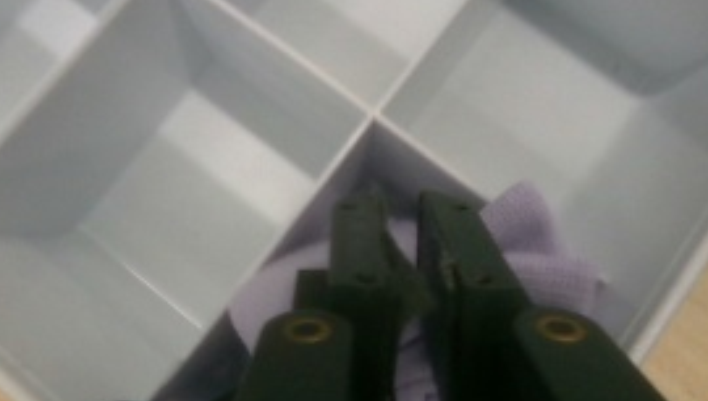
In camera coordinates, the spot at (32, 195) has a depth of 144 mm.
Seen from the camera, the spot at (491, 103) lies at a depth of 178 mm.
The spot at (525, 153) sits 175 mm from the camera.
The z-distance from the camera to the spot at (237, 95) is 179 mm.
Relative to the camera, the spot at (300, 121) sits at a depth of 176 mm.
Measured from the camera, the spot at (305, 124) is 173 mm away.
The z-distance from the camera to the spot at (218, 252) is 172 mm.
